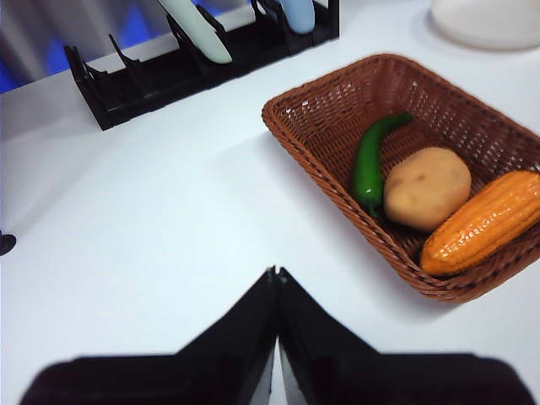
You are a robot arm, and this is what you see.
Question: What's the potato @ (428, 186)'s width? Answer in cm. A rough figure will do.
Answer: Looks like 8 cm.

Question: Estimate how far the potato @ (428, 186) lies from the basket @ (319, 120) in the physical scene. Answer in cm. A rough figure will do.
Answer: I get 17 cm.

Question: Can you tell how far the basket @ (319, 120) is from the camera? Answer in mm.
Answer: Somewhere near 459 mm.

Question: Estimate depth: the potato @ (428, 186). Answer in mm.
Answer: Its depth is about 332 mm.

